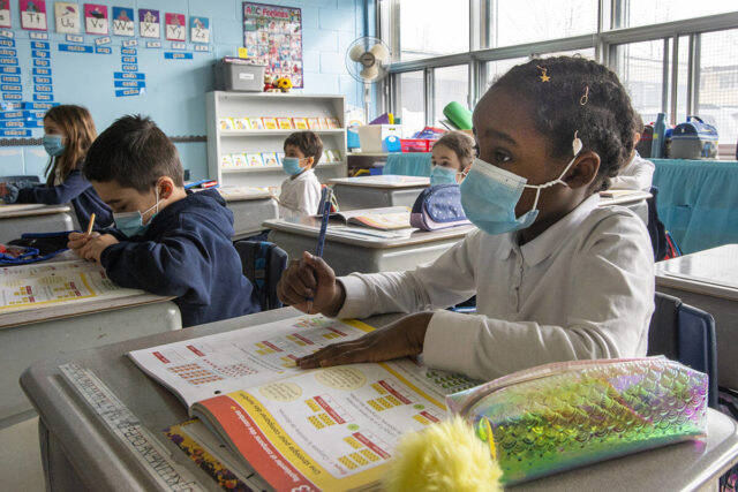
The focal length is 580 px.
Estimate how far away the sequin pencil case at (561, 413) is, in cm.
51.1
